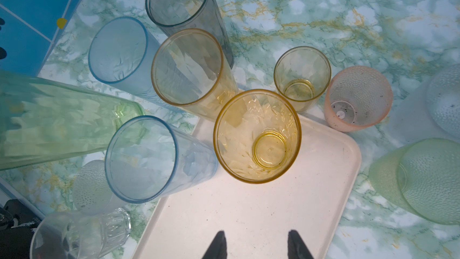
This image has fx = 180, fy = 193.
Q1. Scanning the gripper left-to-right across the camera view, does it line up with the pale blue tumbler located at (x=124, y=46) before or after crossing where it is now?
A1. before

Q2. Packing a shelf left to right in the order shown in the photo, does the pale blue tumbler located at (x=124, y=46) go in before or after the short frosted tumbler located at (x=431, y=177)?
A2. before

